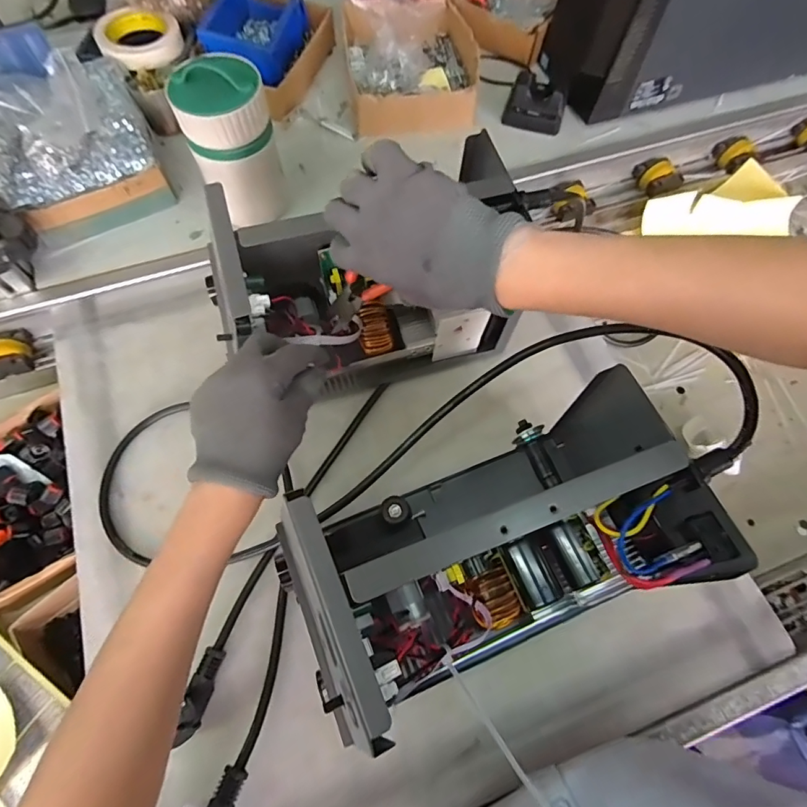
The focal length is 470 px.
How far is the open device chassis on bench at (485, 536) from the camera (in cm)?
36.0
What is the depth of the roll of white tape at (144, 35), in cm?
63.0
